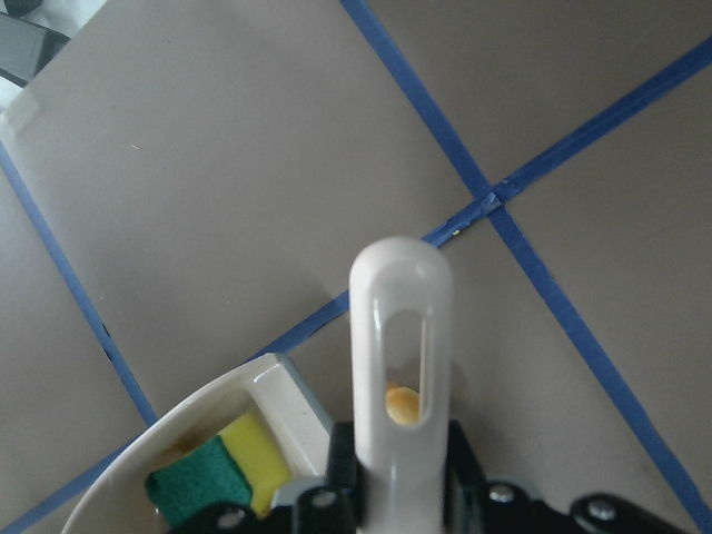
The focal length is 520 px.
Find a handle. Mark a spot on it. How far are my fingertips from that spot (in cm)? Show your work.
Where the fingertips would meet: pixel (396, 454), depth ≈ 16.0 cm
Handle: pixel (398, 275), depth ≈ 13.0 cm
Ahead = object depth - fingertip depth = 13.0 - 16.0 = -3.0 cm
Right of the fingertips ≈ -0.2 cm
Down from the fingertips ≈ -5.6 cm
Total distance = √(ahead² + right² + down²) = √((-3.0)² + (-0.2)² + (-5.6)²) = 6.4 cm
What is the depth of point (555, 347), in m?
0.25
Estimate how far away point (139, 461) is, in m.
0.27
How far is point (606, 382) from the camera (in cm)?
24.6
